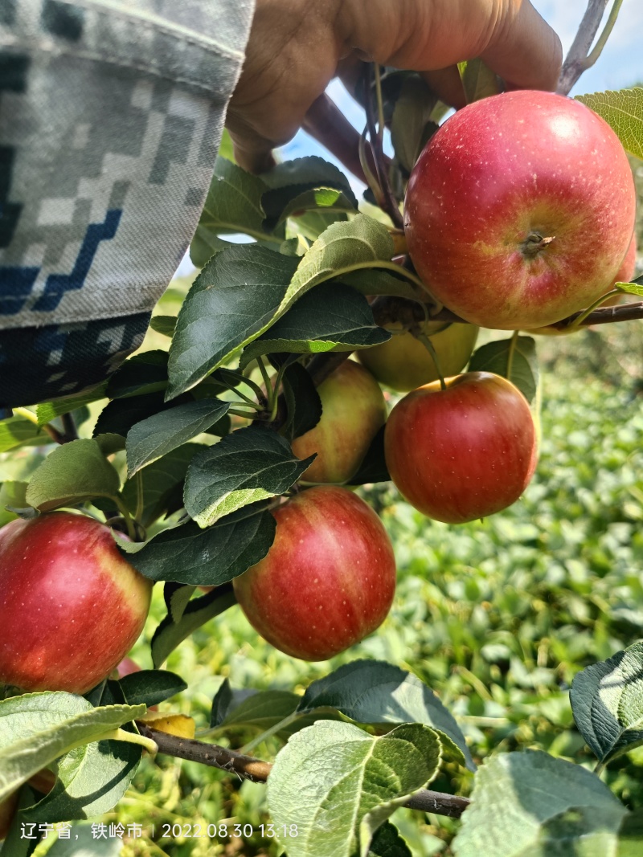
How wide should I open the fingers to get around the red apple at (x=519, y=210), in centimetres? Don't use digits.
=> Seven centimetres
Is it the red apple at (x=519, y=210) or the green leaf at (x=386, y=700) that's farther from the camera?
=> The green leaf
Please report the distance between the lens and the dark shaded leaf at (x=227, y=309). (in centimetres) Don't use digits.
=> Twenty-eight centimetres
